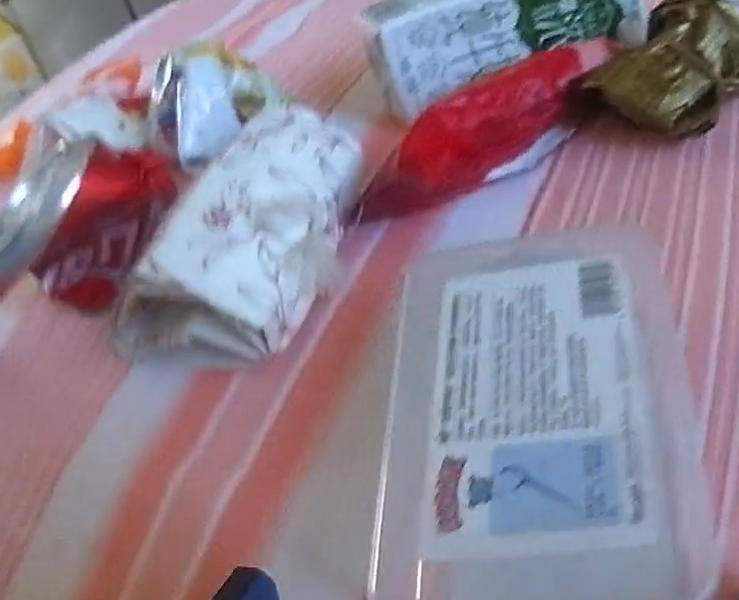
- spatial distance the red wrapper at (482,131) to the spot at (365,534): 13 centimeters
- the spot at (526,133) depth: 20 centimeters
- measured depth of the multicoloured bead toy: no multicoloured bead toy in this image
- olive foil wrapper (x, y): (675,57)
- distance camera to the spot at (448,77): 23 centimeters
